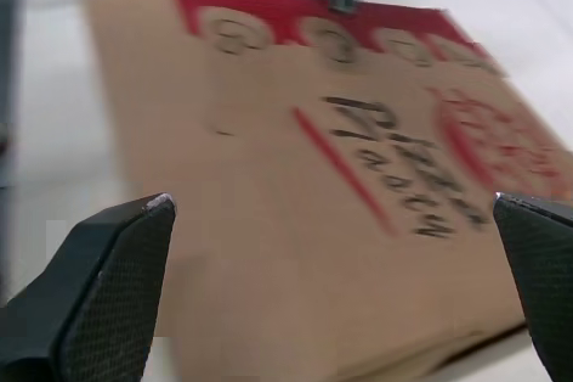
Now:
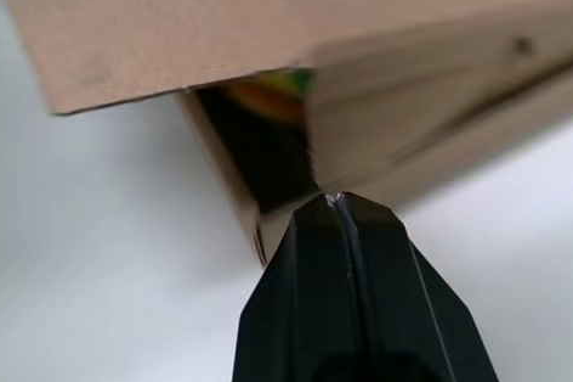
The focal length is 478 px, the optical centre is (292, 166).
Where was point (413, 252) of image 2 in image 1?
on the gripper
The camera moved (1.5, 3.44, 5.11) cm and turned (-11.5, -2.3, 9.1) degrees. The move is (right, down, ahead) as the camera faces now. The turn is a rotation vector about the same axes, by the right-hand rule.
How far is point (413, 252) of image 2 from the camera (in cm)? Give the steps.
Same point in image 1: it moves with the camera, so can't triangulate
Depth by eye ≈ 7.2 cm
